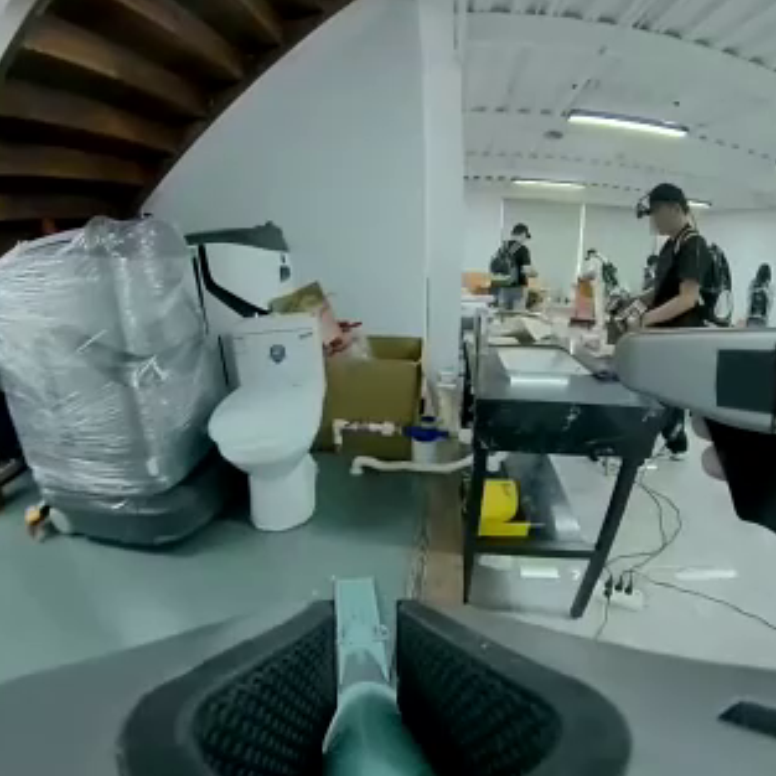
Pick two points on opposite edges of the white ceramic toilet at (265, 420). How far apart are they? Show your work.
True size ≈ 86.7 cm
Endpoints: (256, 526), (274, 316)
Size in pixels = sqrt((274 - 256)^2 + (526 - 316)^2) = 211 px
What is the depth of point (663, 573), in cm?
141.6
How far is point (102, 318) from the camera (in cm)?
100.0
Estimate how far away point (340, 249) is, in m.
2.068
